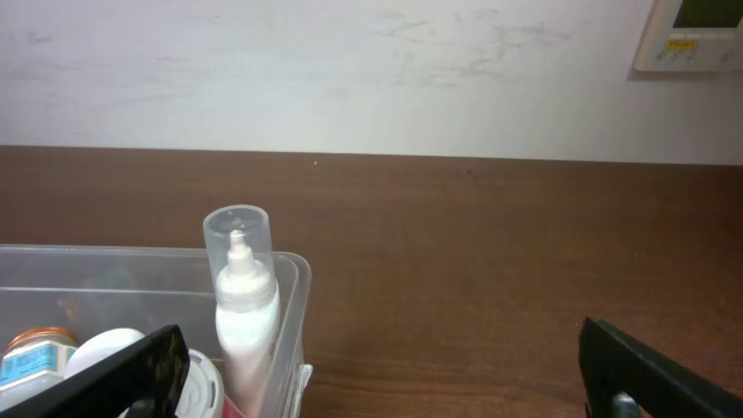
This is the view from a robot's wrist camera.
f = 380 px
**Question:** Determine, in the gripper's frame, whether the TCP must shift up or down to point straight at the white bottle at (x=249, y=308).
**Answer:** down

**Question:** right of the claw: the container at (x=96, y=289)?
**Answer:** no

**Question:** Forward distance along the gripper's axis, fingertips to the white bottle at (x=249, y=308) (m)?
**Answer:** 0.075 m

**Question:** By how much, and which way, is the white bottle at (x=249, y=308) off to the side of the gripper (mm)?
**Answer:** left 59 mm

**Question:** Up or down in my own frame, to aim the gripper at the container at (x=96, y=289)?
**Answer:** down

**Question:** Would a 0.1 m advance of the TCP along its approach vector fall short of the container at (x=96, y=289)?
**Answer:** yes

